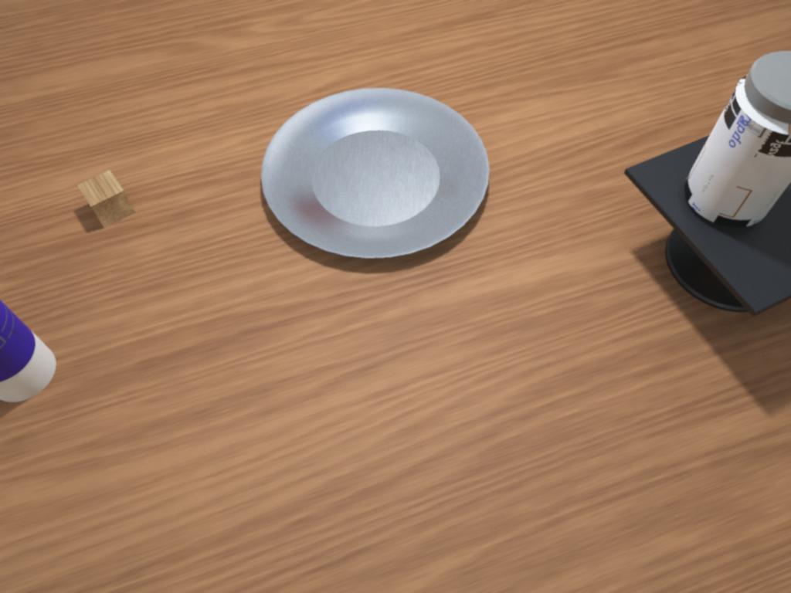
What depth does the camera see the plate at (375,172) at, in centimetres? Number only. 73
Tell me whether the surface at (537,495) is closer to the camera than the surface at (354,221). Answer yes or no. yes
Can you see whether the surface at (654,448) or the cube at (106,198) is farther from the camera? cube at (106,198)
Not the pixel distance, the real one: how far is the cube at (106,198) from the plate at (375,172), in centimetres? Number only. 28
